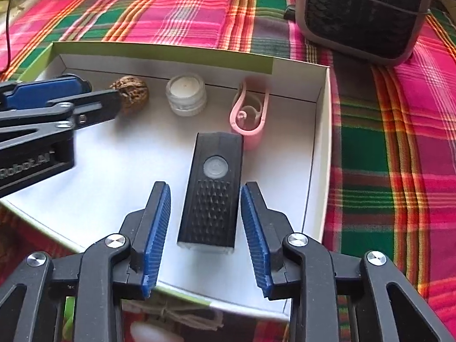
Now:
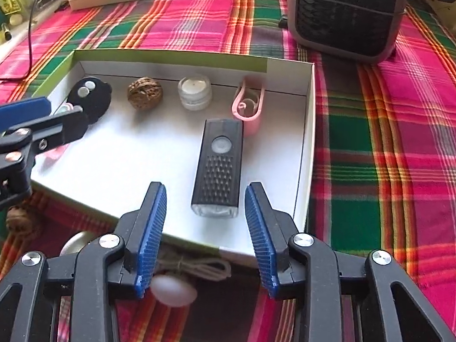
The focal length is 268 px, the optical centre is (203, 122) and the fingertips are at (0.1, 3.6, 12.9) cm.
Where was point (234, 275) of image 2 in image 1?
[226, 324]
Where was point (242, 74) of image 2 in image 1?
[242, 75]
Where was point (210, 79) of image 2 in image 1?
[205, 80]
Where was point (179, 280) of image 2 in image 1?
[163, 328]
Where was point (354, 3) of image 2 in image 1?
out of view
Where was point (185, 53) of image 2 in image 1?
[177, 47]
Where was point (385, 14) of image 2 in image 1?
[408, 12]
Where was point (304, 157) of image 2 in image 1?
[314, 177]
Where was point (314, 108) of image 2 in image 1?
[328, 120]
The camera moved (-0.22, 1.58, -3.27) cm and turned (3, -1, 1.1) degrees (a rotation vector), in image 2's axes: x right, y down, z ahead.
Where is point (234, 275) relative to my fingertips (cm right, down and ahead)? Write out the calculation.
Same point in image 1: (226, 324)
Lens distortion: too large to triangulate
Estimated depth ≈ 13.5 cm
Right of the camera ≈ 1.8 cm
Down from the camera ≈ 8.8 cm
Offset = (right, down, depth) - fingertips = (1.8, 8.8, 13.5) - (0.1, 3.6, 12.9) = (1.7, 5.2, 0.6) cm
Between the fingers? no
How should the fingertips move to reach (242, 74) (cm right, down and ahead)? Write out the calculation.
Same point in image 1: (242, 75)
Lens distortion: small
Corrected for the turn = (242, 75) rotated by (-3, 1, -1.1) degrees = (246, 88)
Parallax in y = 88 - 74 = 14 px
Pixels from centre = 88 - 122 = -34 px
Depth = (focal length · move down - pixels from centre · move ahead) / parallax = (268 · 1.58 - (-34) · (-3.27)) / 14 = (423.44 - 111.18) / 14 = 312.26 / 14 = 22.3 cm
Right of the camera = (x - centre x) · depth / focal length = (242 - 203) · 22.3 / 268 = 3.2 cm
Down from the camera = (y - centre y) · depth / focal length = (74 - 122) · 22.3 / 268 = -4.0 cm
Offset = (right, down, depth) - fingertips = (3.2, -4.0, 22.3) - (0.1, 3.6, 12.9) = (3.1, -7.6, 9.4) cm
Between the fingers? no
